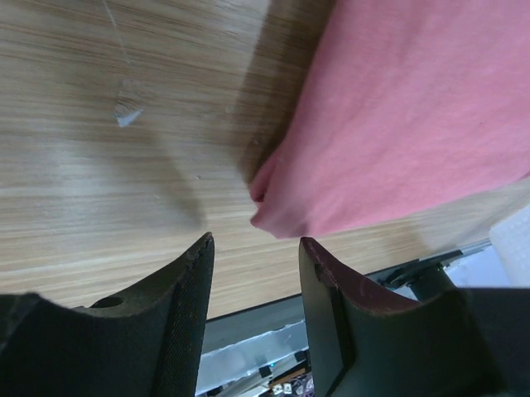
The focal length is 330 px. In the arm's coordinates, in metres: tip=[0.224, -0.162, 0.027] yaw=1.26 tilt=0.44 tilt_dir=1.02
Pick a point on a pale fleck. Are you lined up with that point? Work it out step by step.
Pale fleck: at (124, 116)
Where the gripper would land: (244, 212)
Offset right in the image: about -0.033 m
Offset up in the image: about 0.073 m
Image right, in the arm's axes = (cos(yaw), sin(yaw)) = (cos(1.26), sin(1.26)) = (0.306, 0.952)
Image up, in the arm's axes = (-sin(yaw), cos(yaw)) = (-0.952, 0.306)
Move = offset right * image right + offset up * image up = -0.033 * (0.306, 0.952) + 0.073 * (-0.952, 0.306) = (-0.080, -0.009) m
New position = tip + move = (0.224, -0.162) + (-0.080, -0.009) = (0.144, -0.171) m
Distance to move = sqrt((-0.080)^2 + (-0.009)^2) = 0.081 m
Lined up (within 0.02 m)? 0.081 >= 0.02, so no
